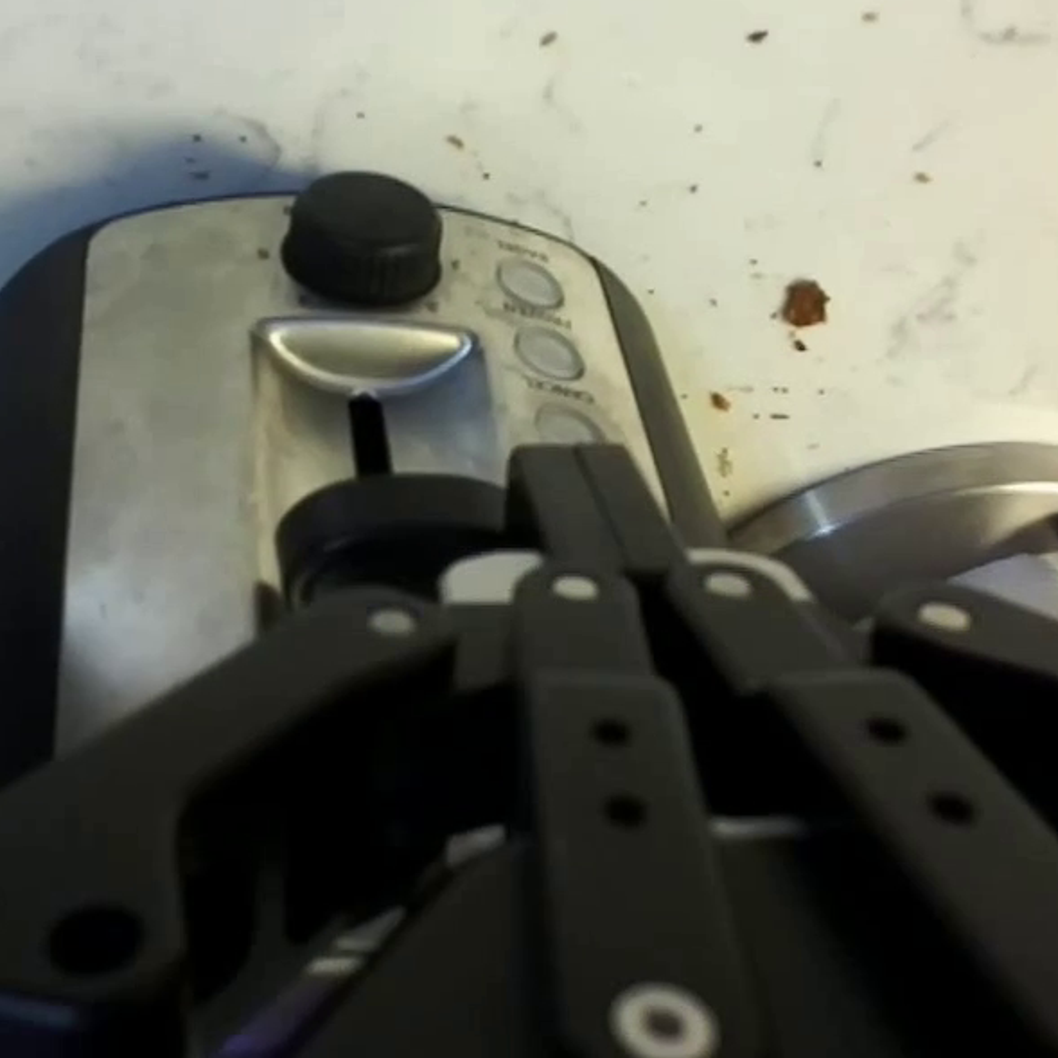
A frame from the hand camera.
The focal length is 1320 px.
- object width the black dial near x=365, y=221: 2.6cm
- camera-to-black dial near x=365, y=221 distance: 22.3cm
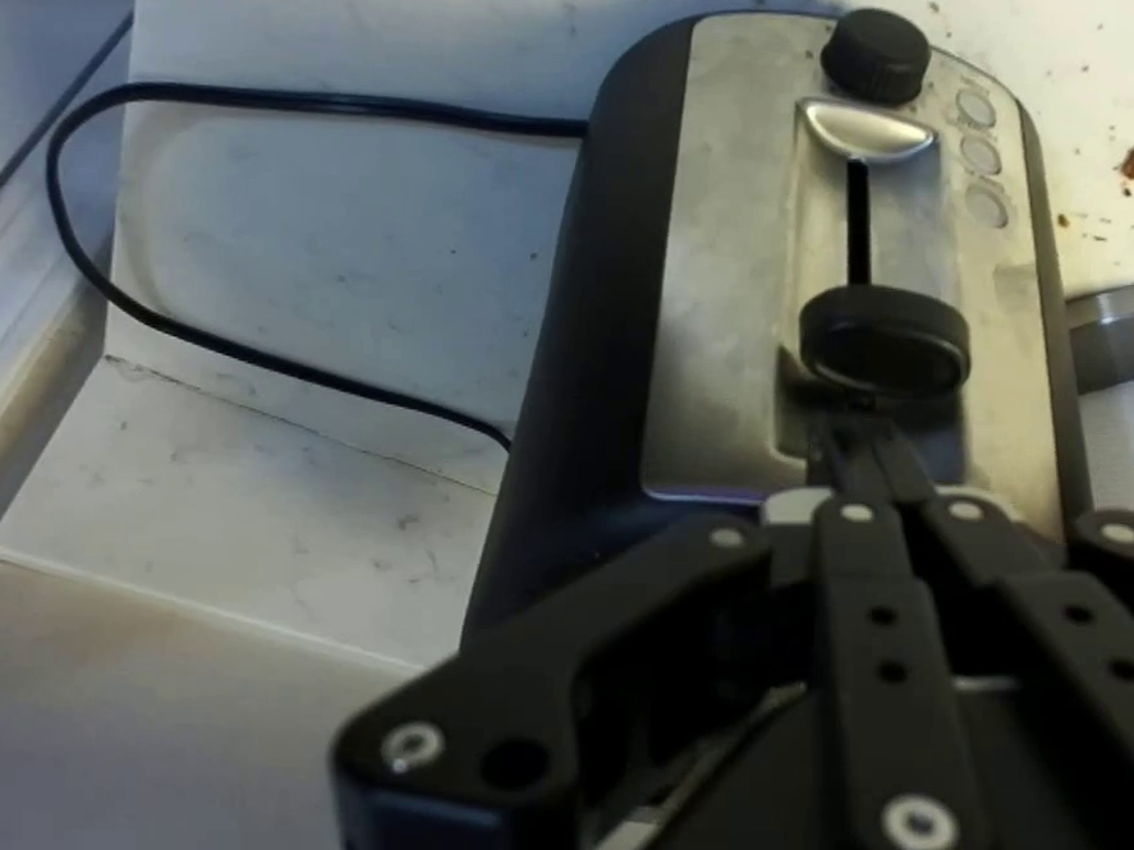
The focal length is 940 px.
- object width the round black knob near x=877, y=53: 2.6cm
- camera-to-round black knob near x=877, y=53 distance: 23.7cm
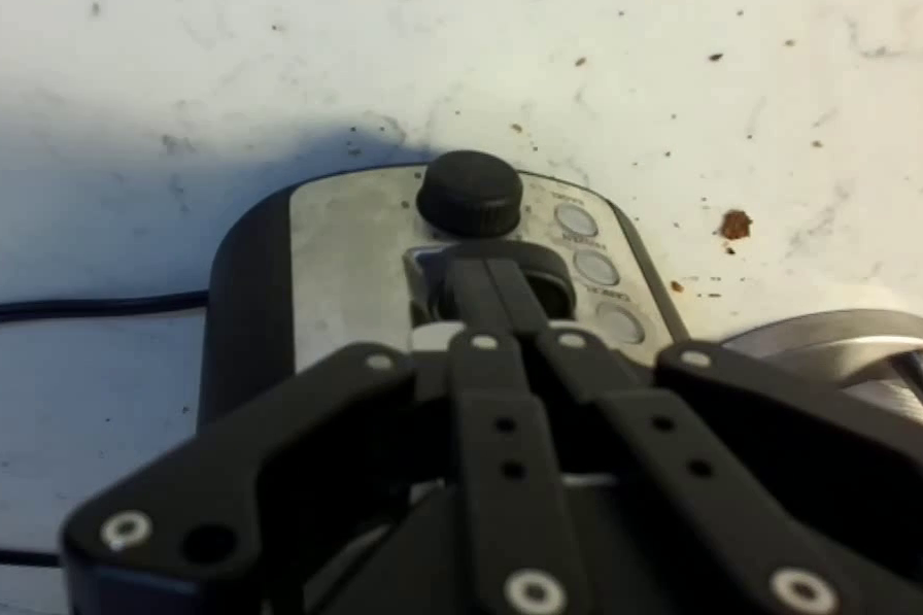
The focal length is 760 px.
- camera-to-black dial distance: 19.3cm
